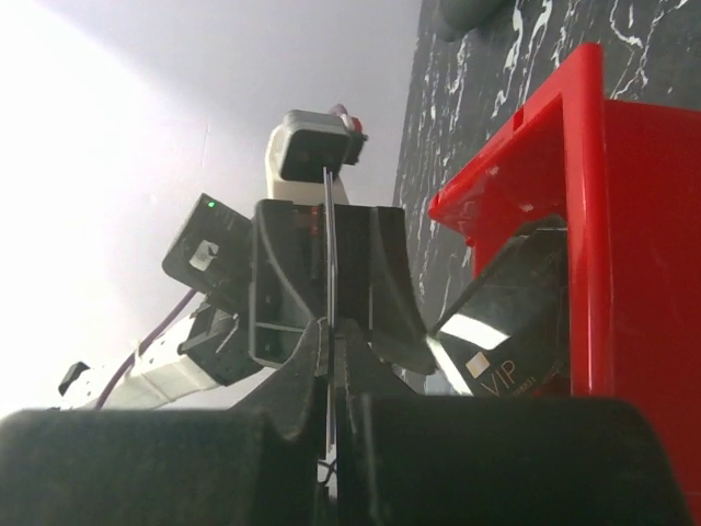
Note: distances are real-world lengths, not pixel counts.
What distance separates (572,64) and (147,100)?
78.4 cm

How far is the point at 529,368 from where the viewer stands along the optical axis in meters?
0.143

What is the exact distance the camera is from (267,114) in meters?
0.792

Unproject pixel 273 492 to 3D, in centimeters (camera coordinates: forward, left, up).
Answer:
(4.1, 0.7, -2.0)

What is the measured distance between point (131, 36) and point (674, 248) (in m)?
0.835

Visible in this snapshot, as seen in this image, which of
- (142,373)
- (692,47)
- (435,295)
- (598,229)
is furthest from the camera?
(435,295)

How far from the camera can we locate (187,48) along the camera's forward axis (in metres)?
0.755

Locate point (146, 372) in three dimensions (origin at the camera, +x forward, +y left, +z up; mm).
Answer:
(429, 188, -100)

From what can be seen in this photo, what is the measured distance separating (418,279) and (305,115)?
305mm

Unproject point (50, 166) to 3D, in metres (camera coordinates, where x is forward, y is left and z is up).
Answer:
(0.786, 0.507, 0.164)

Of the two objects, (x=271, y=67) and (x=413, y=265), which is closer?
(x=413, y=265)

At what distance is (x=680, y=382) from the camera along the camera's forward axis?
0.114 metres

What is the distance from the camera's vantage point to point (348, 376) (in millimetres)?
93

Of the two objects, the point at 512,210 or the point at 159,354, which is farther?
the point at 159,354

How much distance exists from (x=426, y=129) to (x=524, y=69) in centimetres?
26.8

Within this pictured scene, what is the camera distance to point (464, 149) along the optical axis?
448 millimetres

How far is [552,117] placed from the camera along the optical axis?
0.144 metres

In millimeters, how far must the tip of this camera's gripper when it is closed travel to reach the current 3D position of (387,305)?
142

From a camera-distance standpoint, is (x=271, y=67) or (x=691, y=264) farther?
(x=271, y=67)

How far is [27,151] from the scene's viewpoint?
77.8 cm

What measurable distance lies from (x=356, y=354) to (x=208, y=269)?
27.9cm

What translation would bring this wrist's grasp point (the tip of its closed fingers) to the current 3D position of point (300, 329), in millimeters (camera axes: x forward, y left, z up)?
(116, 23, -17)

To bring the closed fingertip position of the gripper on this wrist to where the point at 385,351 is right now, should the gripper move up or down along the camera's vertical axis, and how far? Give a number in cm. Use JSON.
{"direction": "down", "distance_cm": 3.2}

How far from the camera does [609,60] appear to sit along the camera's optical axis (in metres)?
0.240

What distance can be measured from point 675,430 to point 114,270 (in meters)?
0.890

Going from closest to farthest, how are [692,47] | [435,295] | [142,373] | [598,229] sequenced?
[598,229]
[692,47]
[142,373]
[435,295]

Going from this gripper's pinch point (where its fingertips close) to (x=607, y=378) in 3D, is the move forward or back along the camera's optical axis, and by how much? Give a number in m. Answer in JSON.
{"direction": "back", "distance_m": 0.045}
